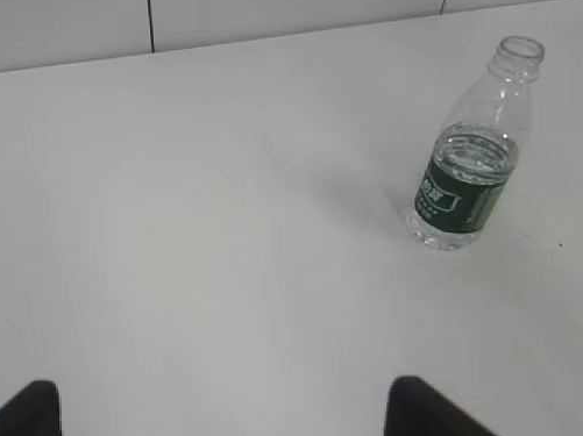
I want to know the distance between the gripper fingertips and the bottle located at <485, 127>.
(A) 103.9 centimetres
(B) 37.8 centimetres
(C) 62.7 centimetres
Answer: B
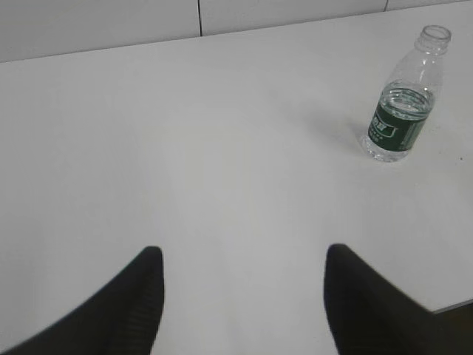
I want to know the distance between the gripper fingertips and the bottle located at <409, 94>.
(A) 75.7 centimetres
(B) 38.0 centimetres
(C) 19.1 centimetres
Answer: B
